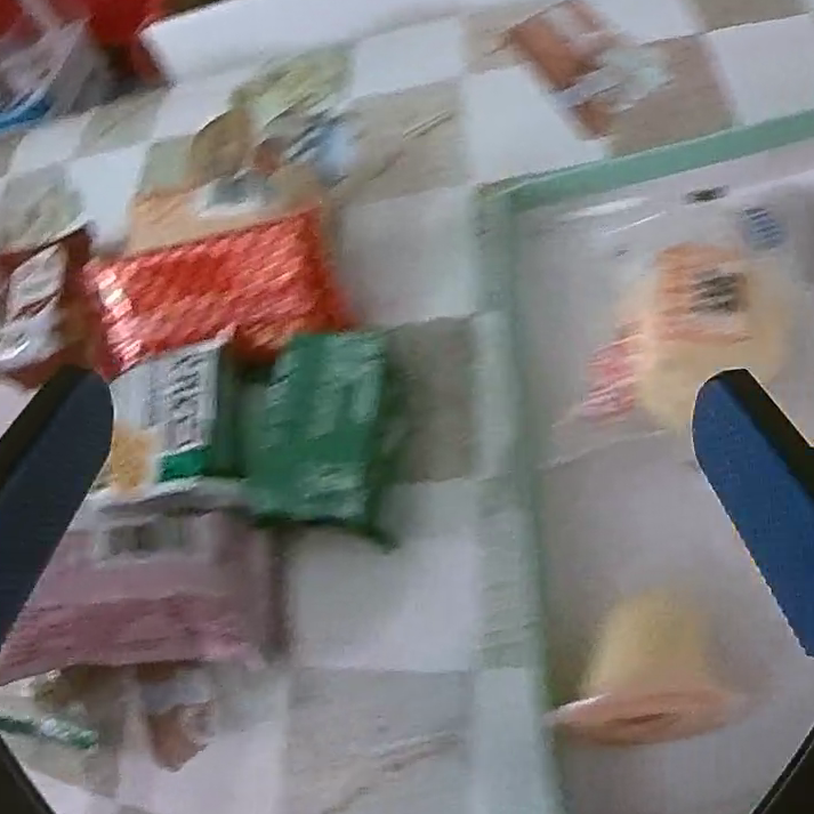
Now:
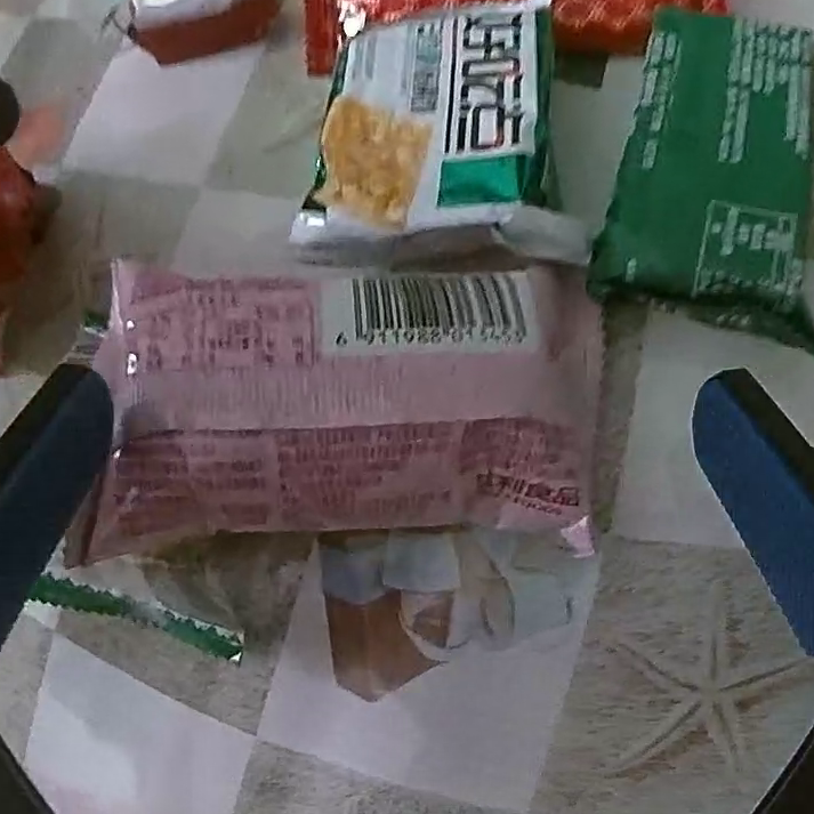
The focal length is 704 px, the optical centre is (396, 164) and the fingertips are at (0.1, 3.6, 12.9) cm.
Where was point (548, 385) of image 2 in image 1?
[216, 578]
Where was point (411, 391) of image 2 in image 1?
[136, 583]
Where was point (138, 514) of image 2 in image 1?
[14, 654]
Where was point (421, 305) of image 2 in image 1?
[143, 538]
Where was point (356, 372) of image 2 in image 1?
[110, 574]
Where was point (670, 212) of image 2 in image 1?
[283, 473]
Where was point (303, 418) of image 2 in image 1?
[82, 598]
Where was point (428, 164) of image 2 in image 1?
[151, 459]
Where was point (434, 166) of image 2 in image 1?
[155, 460]
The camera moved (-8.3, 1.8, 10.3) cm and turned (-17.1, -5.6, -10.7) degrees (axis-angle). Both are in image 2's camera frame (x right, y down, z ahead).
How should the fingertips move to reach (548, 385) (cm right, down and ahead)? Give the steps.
Same point in image 1: (216, 578)
Lens distortion: too large to triangulate
Depth ~ 12.1 cm
Right of the camera ~ 2.8 cm
Down from the camera ~ 4.0 cm
Offset = (right, down, depth) - fingertips = (2.8, 4.0, 12.1) - (0.1, 3.6, 12.9) = (2.7, 0.4, -0.8) cm
If I closed now, would that point be between the fingertips? maybe
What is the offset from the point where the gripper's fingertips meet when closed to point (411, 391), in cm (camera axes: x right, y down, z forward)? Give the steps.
Same point in image 1: (136, 583)
Lens distortion: too large to triangulate
Depth ~ 11.5 cm
Right of the camera = (x - centre x) * depth / focal length = (411 - 396) * 11.5 / 704 = 0.2 cm
Down from the camera = (y - centre y) * depth / focal length = (391 - 164) * 11.5 / 704 = 3.7 cm
Offset = (right, down, depth) - fingertips = (0.2, 3.7, 11.5) - (0.1, 3.6, 12.9) = (0.1, 0.1, -1.4) cm
If I closed now, would that point be between the fingertips? yes
